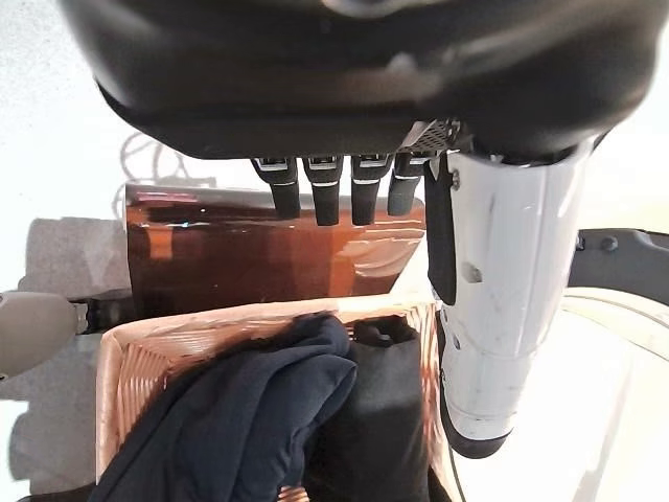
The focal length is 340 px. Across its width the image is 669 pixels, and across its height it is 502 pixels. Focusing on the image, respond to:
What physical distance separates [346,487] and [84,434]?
40.1cm

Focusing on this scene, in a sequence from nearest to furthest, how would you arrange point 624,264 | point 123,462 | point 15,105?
point 123,462
point 624,264
point 15,105

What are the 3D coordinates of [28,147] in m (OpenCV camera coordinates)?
(-0.372, -0.118, 0.392)

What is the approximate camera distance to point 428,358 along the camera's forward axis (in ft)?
0.864

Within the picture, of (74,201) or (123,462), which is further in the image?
(74,201)

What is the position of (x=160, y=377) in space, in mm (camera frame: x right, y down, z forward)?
(-124, 88, 227)

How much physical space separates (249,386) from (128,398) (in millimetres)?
73

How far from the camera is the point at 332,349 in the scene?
20.9 centimetres

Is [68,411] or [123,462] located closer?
[123,462]

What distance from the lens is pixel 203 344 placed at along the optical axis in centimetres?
22.0

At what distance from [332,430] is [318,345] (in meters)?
0.050

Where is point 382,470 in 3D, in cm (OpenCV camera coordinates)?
(2.3, 13.3, 20.0)

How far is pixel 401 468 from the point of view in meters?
0.204

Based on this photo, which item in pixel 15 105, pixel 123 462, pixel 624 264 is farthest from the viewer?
pixel 15 105

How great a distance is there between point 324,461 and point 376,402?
0.048 m

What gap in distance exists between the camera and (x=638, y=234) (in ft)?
0.843

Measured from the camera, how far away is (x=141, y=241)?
0.740 ft

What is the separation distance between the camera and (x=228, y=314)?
204 millimetres

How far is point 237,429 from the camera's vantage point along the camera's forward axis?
0.618 feet

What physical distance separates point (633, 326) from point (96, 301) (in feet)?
1.697

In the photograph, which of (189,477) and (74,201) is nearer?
(189,477)

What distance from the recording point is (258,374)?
0.649 ft

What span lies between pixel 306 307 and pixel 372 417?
78 millimetres
